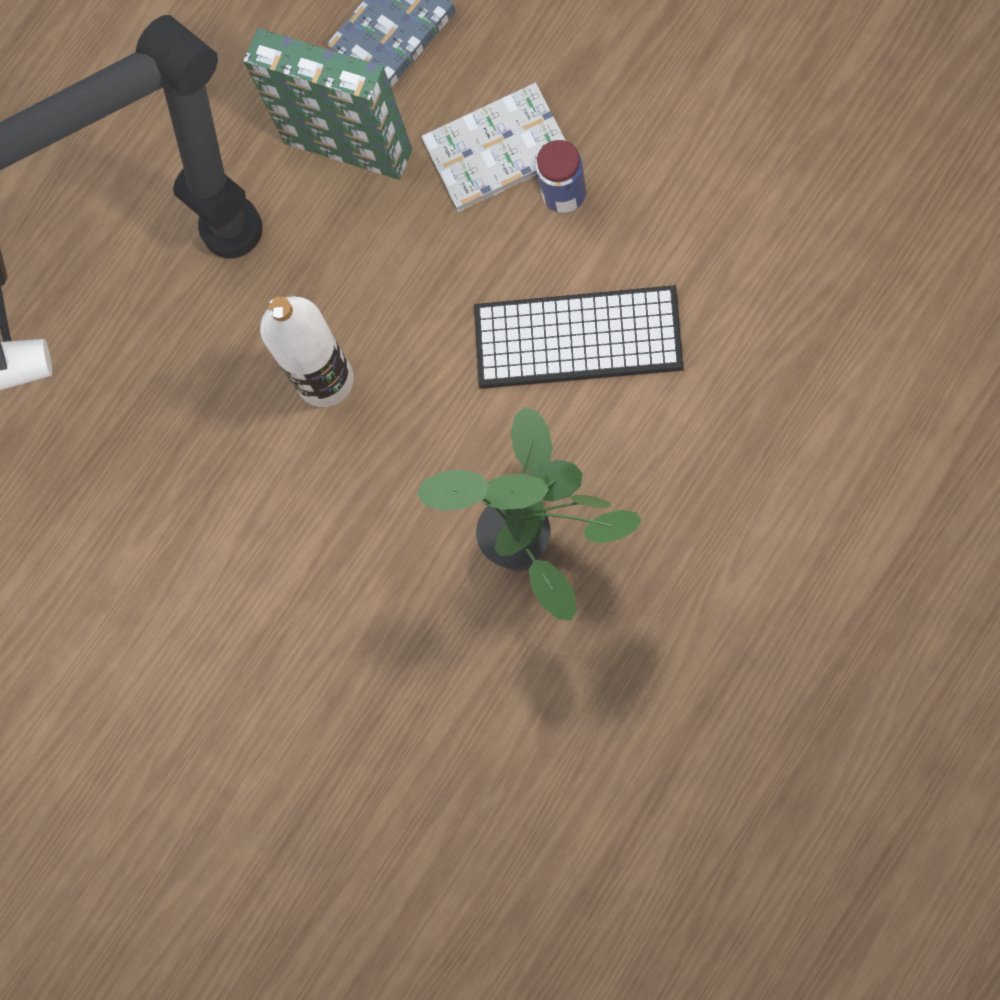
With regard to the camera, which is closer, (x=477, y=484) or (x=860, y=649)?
(x=477, y=484)

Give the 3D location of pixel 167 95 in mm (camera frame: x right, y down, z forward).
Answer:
(-440, -535, 2501)

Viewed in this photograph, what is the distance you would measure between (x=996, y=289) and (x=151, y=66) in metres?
1.240

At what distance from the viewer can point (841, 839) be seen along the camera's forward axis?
2.579 m

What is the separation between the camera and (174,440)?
282.5cm

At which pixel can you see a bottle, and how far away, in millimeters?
(306,350), 2587 millimeters

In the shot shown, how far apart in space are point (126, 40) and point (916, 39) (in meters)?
1.233

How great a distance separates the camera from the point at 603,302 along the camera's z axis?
9.155ft

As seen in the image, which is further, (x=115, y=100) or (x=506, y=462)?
(x=506, y=462)

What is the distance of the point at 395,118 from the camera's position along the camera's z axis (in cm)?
277.0

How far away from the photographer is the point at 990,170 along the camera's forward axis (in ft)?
9.175

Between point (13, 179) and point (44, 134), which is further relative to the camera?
point (13, 179)

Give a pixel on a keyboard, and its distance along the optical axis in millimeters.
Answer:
[578, 337], 2781 millimeters

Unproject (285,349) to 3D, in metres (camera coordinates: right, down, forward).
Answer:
(-0.293, -0.206, 2.580)

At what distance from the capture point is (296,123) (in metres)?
2.823

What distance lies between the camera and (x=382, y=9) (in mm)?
2936

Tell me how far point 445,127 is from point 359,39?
0.202 metres

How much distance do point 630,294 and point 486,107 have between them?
378 mm

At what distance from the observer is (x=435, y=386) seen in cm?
280.3
